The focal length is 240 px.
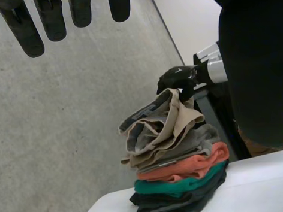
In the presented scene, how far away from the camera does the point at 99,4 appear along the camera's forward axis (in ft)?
5.13

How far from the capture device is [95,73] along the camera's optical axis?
1.23 meters

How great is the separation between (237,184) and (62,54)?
87.7 centimetres

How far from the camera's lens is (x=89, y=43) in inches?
50.76

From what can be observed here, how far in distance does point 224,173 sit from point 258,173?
0.08 meters

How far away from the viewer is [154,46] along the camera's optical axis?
7.109ft

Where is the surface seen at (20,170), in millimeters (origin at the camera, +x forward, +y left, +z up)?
(701, 374, -200)

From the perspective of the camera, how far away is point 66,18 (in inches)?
46.82

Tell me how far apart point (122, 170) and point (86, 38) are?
0.74 m

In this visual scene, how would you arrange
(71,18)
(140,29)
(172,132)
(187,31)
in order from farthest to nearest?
1. (187,31)
2. (140,29)
3. (71,18)
4. (172,132)

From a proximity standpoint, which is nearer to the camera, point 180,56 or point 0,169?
point 0,169

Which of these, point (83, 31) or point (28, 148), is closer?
point (28, 148)

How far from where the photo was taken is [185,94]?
59.2 centimetres

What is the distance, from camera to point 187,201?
0.55 meters

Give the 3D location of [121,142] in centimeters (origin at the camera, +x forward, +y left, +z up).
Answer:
(120.1, 10.1, -18.9)

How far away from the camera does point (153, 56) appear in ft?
6.71

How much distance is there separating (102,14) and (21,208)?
128.2cm
